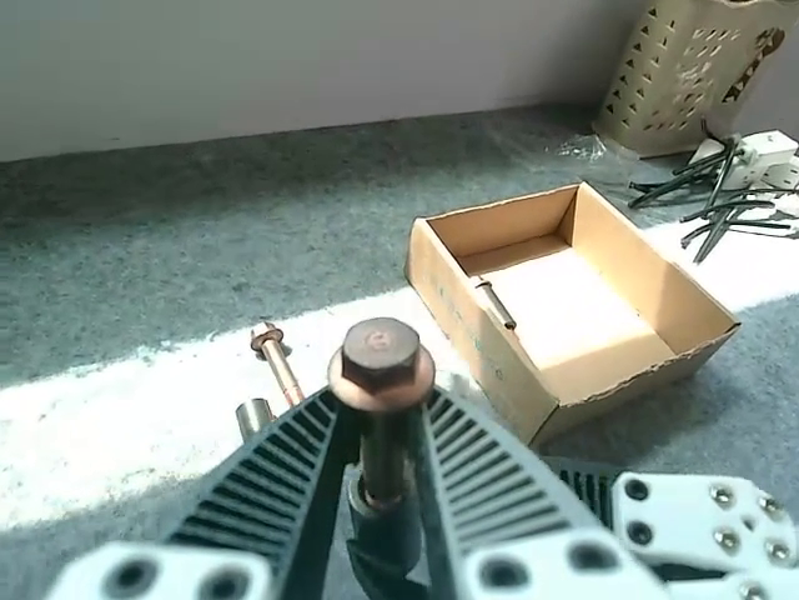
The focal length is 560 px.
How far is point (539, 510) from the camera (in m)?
0.083
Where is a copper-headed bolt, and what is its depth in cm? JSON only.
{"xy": [265, 336], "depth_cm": 32.5}
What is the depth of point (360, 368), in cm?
11.1
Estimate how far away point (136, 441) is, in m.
0.285
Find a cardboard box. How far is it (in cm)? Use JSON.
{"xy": [614, 324], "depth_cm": 39.5}
